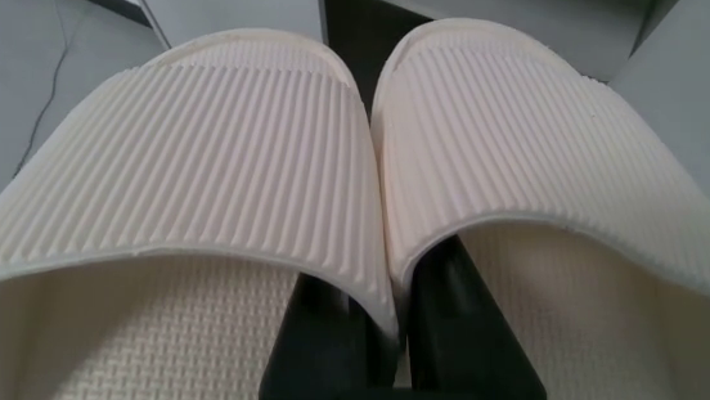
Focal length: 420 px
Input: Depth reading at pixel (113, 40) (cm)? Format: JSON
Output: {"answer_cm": 123}
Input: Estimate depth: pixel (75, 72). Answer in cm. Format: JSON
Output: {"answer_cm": 125}
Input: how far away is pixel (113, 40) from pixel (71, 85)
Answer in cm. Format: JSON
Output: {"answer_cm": 18}
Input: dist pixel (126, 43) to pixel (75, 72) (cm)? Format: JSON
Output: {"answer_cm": 18}
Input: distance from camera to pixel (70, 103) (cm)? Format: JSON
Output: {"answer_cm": 121}
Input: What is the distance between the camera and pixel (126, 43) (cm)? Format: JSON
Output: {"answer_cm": 123}
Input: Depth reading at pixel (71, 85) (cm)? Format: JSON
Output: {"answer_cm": 123}
